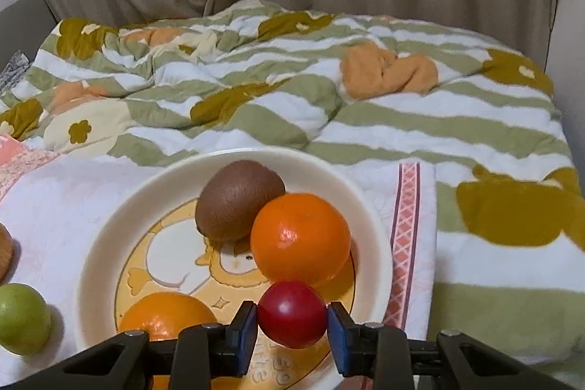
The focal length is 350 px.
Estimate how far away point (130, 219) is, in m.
0.244
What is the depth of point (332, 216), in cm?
19.2
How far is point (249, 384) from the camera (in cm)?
17.7
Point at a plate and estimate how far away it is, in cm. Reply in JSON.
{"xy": [96, 257], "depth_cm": 21.8}
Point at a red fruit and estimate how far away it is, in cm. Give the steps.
Location: (292, 314)
Endpoints: (292, 281), (292, 348)
Span in pixels = 348 − 281 = 67 px
Physical span ≈ 2.7 cm
Distance from the camera = focal length × physical span / span in pixels = 350 × 2.7 / 67 = 14.1 cm
